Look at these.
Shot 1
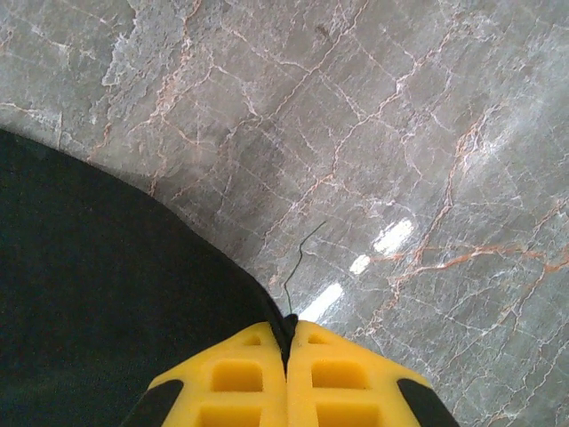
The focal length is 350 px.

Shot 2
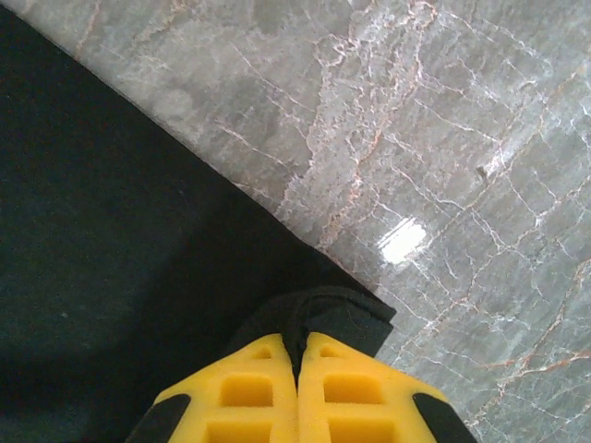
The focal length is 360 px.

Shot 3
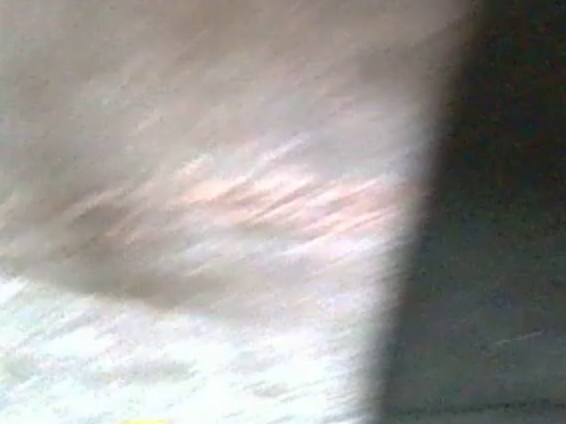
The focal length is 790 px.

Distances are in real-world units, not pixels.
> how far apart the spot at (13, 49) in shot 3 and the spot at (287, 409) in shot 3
Between the spot at (13, 49) in shot 3 and the spot at (287, 409) in shot 3, the distance is 7.1 centimetres.
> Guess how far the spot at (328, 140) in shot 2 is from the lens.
Along the camera's viewing axis, the spot at (328, 140) in shot 2 is 13.6 centimetres out.
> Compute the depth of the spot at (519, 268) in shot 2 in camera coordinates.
The camera is separated from the spot at (519, 268) in shot 2 by 16.7 centimetres.
